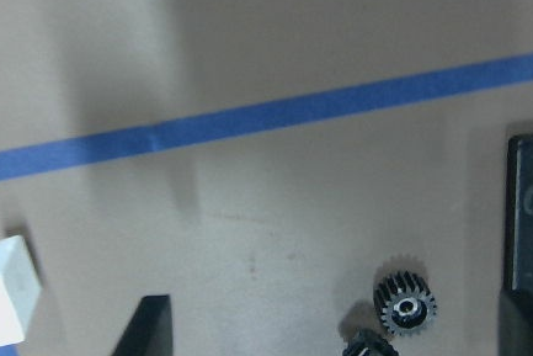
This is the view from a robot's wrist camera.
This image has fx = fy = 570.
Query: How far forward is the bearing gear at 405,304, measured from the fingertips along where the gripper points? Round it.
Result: 0.05 metres
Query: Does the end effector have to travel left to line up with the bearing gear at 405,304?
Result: no
